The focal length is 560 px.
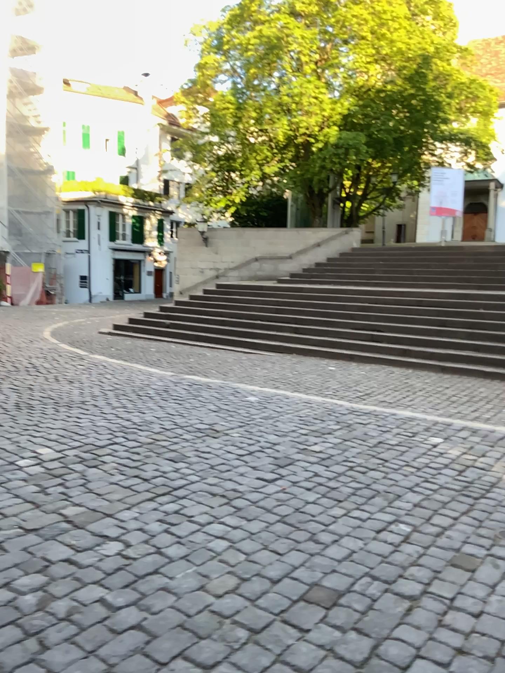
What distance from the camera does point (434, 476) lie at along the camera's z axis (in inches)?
156

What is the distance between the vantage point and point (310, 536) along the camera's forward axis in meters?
2.88

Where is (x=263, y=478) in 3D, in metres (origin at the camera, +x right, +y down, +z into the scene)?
(0.08, 1.01, 3.76)

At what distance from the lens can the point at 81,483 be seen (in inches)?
139

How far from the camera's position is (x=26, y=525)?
2.89 metres

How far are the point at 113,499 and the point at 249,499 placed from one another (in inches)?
31.7

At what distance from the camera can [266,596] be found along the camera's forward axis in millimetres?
2285

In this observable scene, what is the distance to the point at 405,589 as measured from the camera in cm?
238

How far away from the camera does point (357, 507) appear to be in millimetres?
3305

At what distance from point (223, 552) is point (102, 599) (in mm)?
638

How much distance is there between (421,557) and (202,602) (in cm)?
111

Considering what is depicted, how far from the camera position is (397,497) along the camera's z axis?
3512 mm

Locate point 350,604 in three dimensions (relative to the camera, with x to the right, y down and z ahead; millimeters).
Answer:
(395, 1106, 2246)

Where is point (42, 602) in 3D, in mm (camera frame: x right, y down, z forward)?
(-816, 1064, 2180)

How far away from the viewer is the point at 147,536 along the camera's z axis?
2807mm
